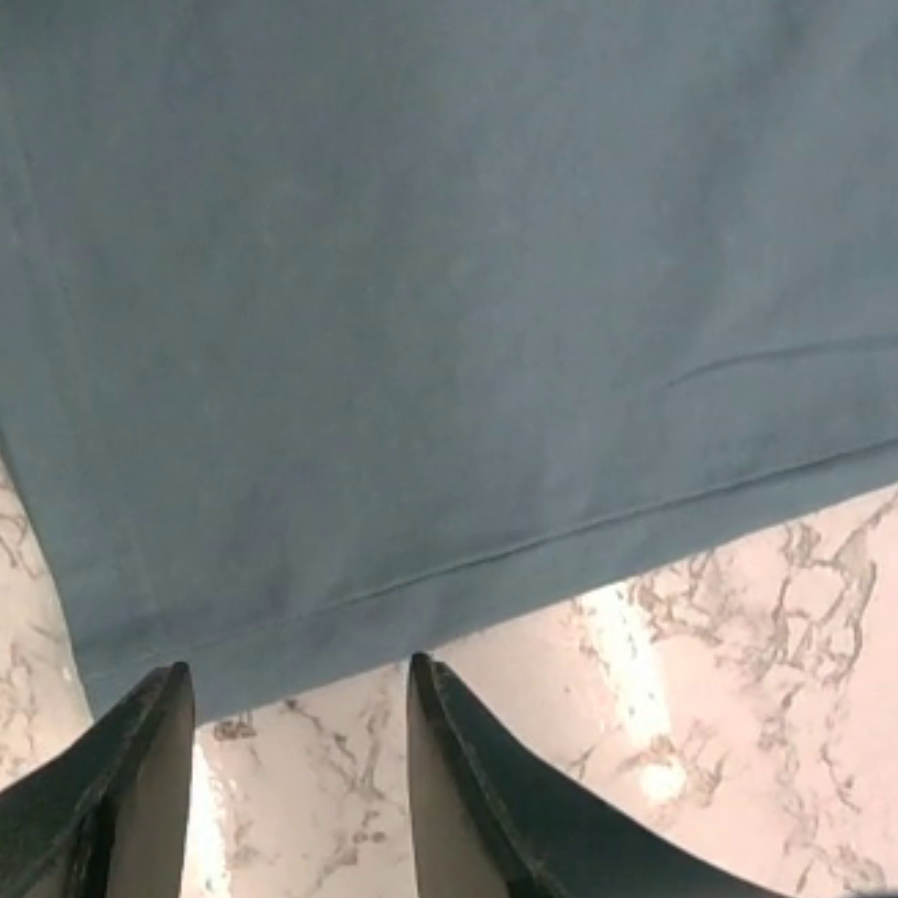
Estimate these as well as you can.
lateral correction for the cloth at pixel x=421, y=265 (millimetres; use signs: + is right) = 28
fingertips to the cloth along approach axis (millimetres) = 129
